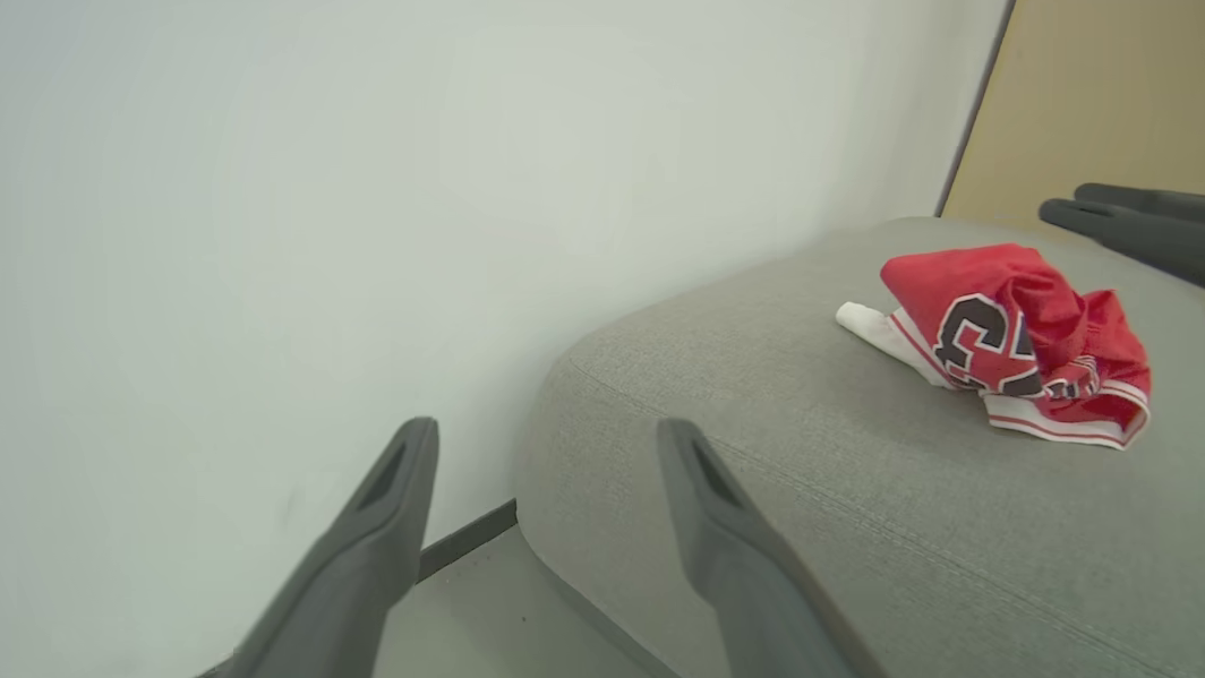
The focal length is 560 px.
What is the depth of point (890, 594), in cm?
32.0
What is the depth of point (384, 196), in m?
0.449
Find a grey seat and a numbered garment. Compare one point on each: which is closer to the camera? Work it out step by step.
Grey seat: pixel (1050, 574), depth ≈ 28.7 cm
Numbered garment: pixel (994, 328), depth ≈ 31.8 cm
Comparison: 28.7 < 31.8
Answer: grey seat
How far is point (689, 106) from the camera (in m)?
0.652
